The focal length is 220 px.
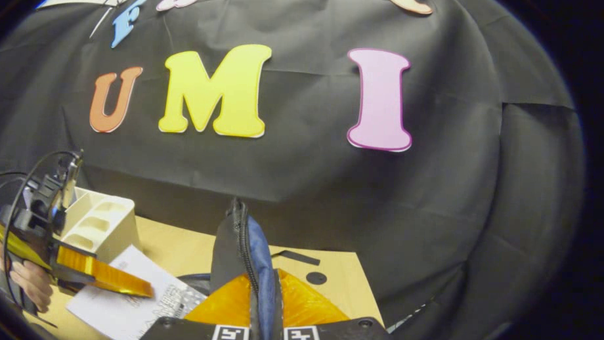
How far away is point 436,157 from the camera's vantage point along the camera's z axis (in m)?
0.50

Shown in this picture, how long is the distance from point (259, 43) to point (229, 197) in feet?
1.66

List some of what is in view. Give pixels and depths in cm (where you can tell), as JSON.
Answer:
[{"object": "black cloth wall", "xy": [438, 199], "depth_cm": 51.2}, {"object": "book", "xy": [136, 306]}]

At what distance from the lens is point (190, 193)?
22.59 inches

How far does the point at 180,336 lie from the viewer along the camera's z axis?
4.4 cm

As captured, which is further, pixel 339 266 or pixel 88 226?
pixel 339 266

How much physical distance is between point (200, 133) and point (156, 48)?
44.7cm

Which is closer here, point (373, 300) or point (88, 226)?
point (88, 226)

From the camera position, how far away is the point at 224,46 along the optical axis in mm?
514

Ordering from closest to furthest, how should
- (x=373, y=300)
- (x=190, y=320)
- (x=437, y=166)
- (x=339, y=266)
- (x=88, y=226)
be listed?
(x=190, y=320) → (x=88, y=226) → (x=373, y=300) → (x=437, y=166) → (x=339, y=266)

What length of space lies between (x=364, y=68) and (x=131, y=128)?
747 mm

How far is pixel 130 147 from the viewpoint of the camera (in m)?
0.57

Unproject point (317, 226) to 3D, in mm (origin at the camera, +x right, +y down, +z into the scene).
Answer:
(47, 174, 583)

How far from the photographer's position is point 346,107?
49.3cm

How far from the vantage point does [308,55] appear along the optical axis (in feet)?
1.65

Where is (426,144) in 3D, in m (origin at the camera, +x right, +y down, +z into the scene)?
(0.326, -0.082, 0.492)

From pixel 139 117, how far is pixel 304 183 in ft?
1.95

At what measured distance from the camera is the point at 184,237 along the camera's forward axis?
579 mm
